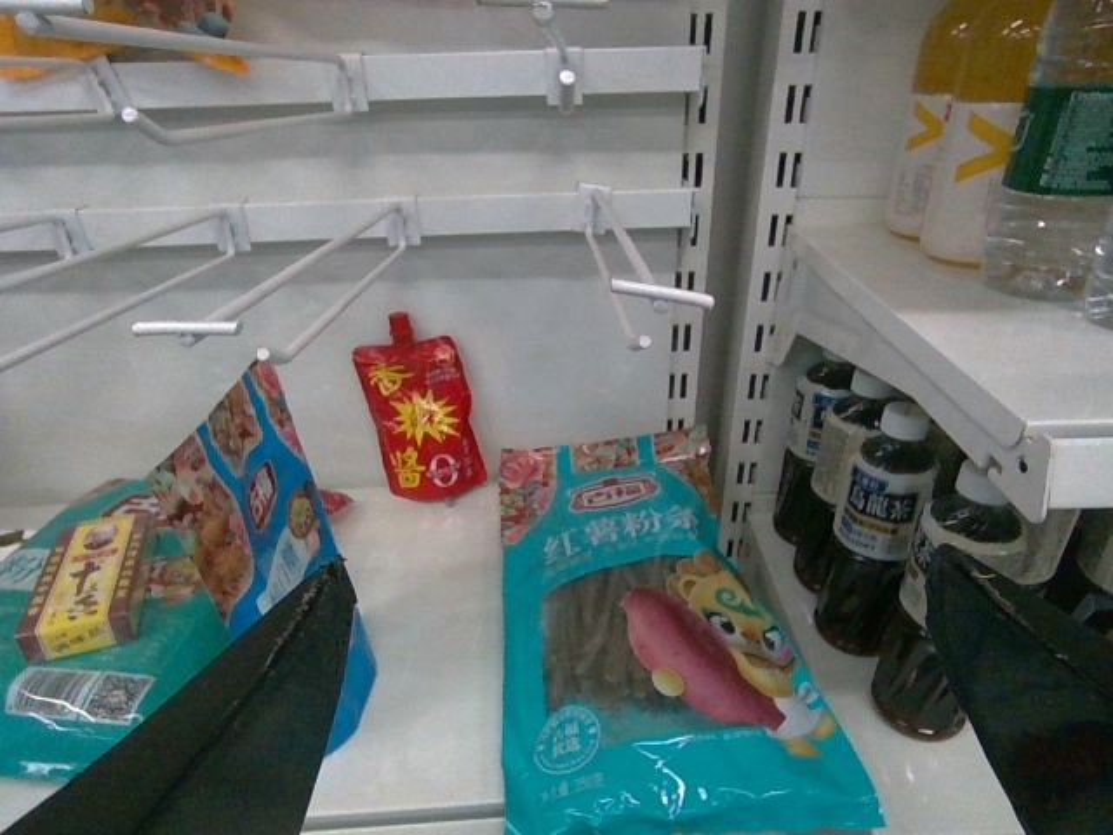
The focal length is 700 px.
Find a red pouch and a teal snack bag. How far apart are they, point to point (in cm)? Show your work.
Red pouch: at (418, 418), depth ≈ 64.2 cm
Teal snack bag: at (670, 654), depth ≈ 43.7 cm
Gap in the image plane ≈ 25.3 cm
Depth gap = 64.2 − 43.7 = 20.5 cm
Straight-line distance = √(gap in the image plane² + depth gap²) = √(25.3² + 20.5²) = 32.6 cm
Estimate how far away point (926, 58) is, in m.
0.488
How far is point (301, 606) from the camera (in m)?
0.086
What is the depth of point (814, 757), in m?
0.390
